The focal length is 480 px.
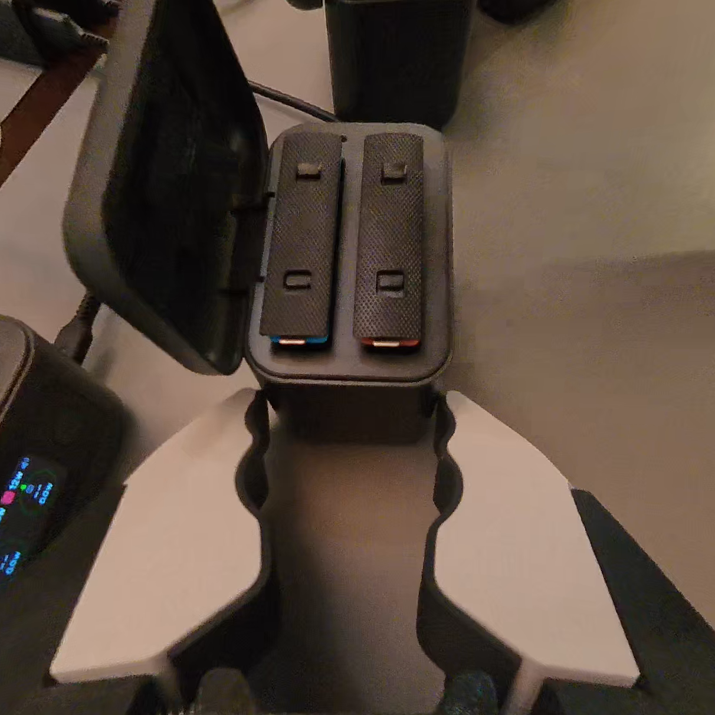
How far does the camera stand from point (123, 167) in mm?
83

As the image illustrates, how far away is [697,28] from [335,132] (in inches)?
7.68

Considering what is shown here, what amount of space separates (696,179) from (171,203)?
0.620 feet

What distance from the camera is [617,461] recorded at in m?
0.142

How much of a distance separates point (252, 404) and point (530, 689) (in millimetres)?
83

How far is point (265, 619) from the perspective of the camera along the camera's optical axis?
0.225 feet

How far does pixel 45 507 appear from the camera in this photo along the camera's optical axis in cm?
11.9

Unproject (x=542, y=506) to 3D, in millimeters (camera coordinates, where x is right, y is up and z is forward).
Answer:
(34, -28, 85)

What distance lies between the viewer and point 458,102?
213 mm

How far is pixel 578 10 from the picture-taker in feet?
0.770

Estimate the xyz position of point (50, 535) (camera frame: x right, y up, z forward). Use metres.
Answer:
(-0.083, -0.049, 0.121)

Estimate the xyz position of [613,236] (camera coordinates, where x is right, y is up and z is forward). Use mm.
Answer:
(92, 41, 180)

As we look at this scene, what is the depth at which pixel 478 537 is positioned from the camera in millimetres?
77

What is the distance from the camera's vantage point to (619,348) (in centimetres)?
16.0

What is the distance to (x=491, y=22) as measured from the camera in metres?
0.233

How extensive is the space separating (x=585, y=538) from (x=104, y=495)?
0.282ft
